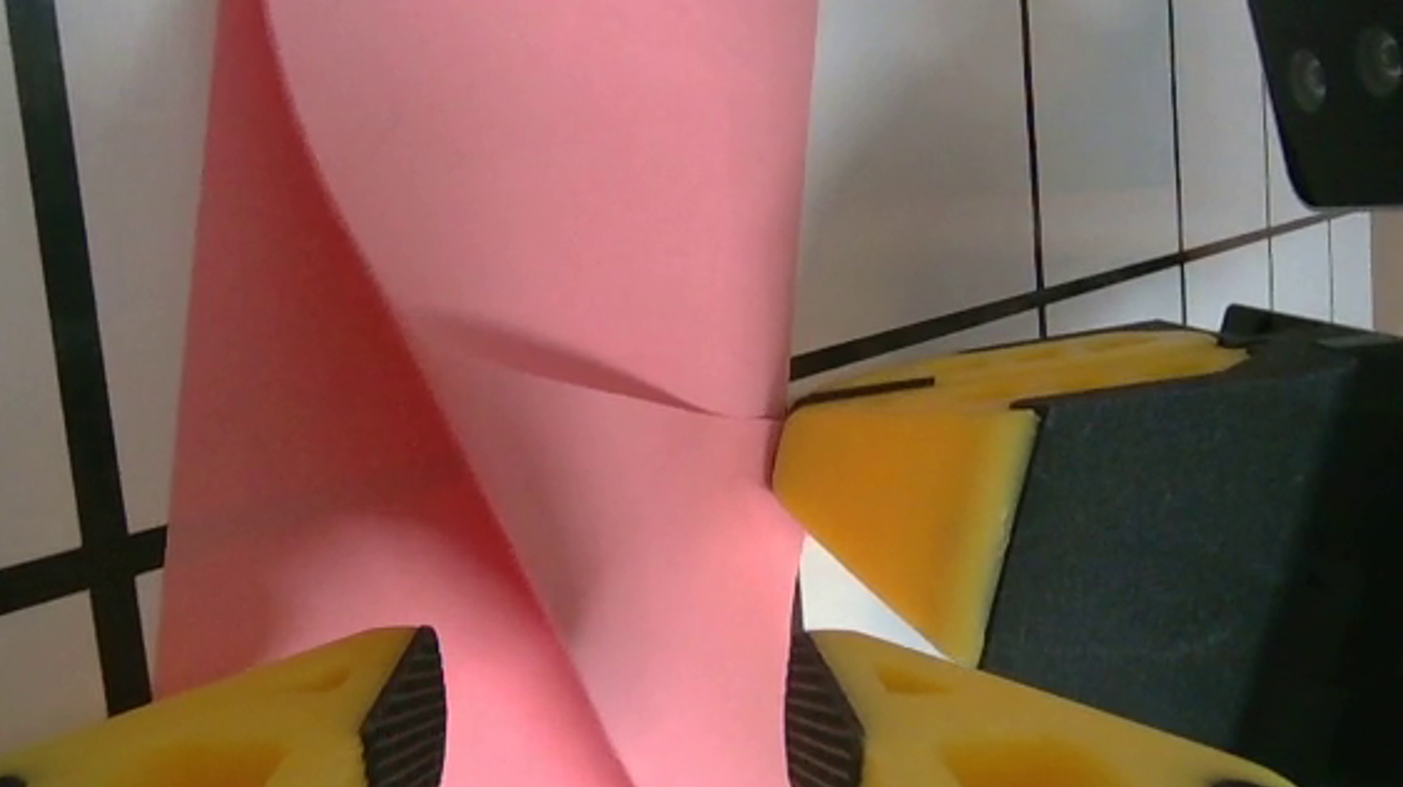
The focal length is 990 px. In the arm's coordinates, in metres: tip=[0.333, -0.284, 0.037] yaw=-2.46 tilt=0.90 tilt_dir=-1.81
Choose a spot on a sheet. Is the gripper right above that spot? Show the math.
Sheet: at (532, 85)
Going straight down, the gripper lands at: (444, 617)
Gap right in the image ≈ 0.011 m
Gap up in the image ≈ 0.063 m
Image right, in the arm's axes = (cos(yaw), sin(yaw)) = (cos(-2.46), sin(-2.46)) = (-0.777, -0.630)
Image up, in the arm's axes = (-sin(yaw), cos(yaw)) = (0.630, -0.777)
Move = gap right × image right + gap up × image up = 0.011 × (-0.777, -0.630) + 0.063 × (0.630, -0.777) = (0.031, -0.056) m
Target = tip + move = (0.333, -0.284) + (0.031, -0.056) = (0.364, -0.340) m
Length of the move = √(0.031² + (-0.056)²) = 0.064 m
Lined up (within 0.02 m)? 0.064 ≥ 0.02, so no
